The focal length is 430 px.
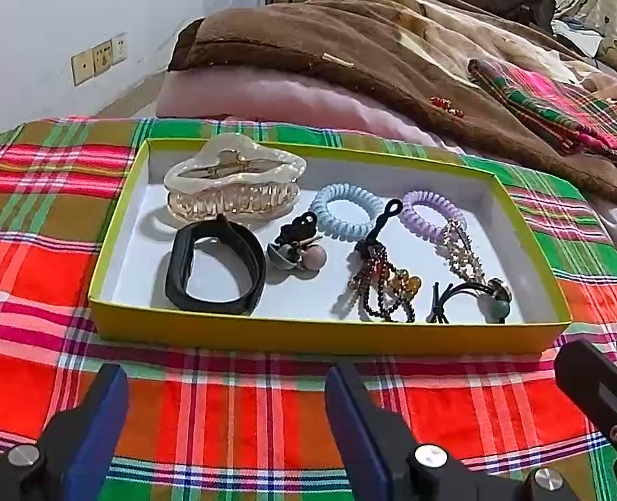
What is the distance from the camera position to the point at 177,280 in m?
0.218

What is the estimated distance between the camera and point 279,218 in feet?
0.954

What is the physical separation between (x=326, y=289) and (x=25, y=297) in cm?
17.7

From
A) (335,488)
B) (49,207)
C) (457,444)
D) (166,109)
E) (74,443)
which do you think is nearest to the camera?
(74,443)

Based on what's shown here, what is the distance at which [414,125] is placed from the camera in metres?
0.514

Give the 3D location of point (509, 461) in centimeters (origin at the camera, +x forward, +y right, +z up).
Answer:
(19.4, 11.5, -11.1)

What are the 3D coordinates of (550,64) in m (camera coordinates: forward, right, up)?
(1.217, 0.875, 0.633)

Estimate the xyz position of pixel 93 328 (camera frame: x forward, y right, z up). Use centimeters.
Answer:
(20.2, -11.2, -4.2)

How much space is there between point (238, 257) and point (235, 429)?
0.358 ft

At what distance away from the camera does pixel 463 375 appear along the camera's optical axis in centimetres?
22.8

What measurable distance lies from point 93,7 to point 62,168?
99.5 centimetres

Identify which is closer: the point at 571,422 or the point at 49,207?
the point at 571,422

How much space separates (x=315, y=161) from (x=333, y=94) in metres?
0.220

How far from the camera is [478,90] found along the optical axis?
2.244 ft

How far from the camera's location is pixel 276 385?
204mm

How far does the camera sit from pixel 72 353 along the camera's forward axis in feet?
0.619

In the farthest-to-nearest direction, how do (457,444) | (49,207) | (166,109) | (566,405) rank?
(166,109) → (49,207) → (566,405) → (457,444)

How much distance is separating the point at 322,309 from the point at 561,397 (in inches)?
6.64

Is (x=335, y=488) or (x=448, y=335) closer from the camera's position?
(x=335, y=488)

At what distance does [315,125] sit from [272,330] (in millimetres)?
360

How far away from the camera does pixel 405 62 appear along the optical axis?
2.059ft

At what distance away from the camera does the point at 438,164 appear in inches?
12.80

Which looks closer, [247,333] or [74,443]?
[74,443]
